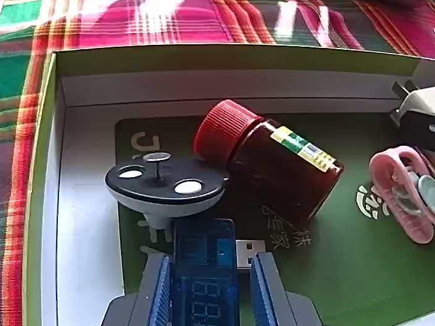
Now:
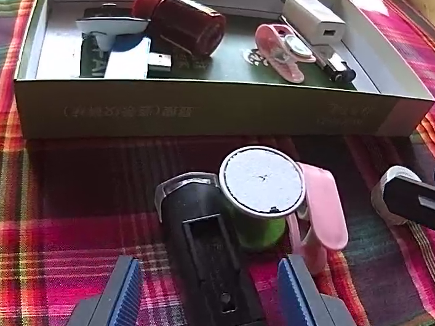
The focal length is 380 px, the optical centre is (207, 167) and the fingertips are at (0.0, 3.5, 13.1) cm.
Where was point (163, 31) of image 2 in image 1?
[249, 186]
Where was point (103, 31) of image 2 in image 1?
[155, 215]
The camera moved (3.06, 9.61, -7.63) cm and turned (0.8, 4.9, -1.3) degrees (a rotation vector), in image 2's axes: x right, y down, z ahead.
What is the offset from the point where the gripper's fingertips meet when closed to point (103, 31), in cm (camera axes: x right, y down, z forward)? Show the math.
In image 1: (155, 215)
Lens distortion: large, but it has little effect on this depth
Corrected for the turn = (155, 215) rotated by (-0.8, -4.9, 1.3) degrees = (120, 220)
Disparity in y = 220 - 31 = 189 px
Pixels from centre = 220 - 167 = 53 px
Depth = (focal length * move down - pixels from centre * move ahead) / disparity = (380 * 9.61 - 53 * (-7.63)) / 189 = (3651.8 - (-404.39)) / 189 = 4056.19 / 189 = 21.5 cm
Right of the camera ≈ -6.3 cm
Down from the camera ≈ -8.2 cm
From the fingertips = (right, down, depth) - fingertips = (-6.3, -8.2, 21.5) - (0.0, 3.5, 13.1) = (-6.3, -11.7, 8.4) cm
Is that point where the fingertips would close? no
